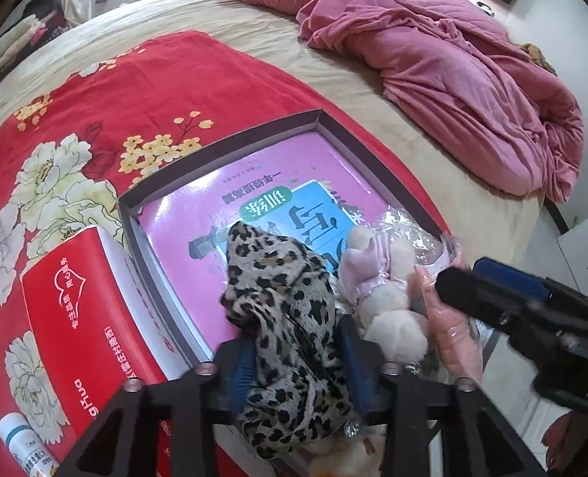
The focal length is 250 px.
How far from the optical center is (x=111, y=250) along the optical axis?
0.115 m

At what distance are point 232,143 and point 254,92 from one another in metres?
0.134

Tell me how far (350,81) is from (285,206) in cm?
30.7

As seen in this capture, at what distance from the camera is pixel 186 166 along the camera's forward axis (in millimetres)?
206

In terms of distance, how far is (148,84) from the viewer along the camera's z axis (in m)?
0.289

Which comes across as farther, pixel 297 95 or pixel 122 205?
pixel 297 95

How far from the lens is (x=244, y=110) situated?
280 mm

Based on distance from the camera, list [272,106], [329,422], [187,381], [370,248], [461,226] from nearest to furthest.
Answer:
[187,381], [329,422], [370,248], [461,226], [272,106]

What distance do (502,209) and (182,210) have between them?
0.446 meters

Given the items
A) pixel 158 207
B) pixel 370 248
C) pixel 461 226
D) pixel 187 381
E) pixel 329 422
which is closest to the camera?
pixel 187 381

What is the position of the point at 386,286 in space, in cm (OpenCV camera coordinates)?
(5.2, 2.7, 13.5)

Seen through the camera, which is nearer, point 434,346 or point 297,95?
point 434,346

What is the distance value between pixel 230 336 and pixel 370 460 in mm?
126

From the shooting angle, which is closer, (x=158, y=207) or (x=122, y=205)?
(x=122, y=205)

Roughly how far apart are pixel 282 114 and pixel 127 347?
0.947 feet

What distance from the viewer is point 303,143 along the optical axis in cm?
25.9

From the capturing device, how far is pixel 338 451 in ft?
0.309

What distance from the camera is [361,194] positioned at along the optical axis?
0.244 m

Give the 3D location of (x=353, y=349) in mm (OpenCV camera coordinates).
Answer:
(23, 42, 88)

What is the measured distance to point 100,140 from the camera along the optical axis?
233 mm

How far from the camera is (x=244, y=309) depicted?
0.098m

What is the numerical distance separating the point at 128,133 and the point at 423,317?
348 millimetres

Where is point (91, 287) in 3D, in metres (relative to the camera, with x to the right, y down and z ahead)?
(-0.102, 0.022, 0.095)
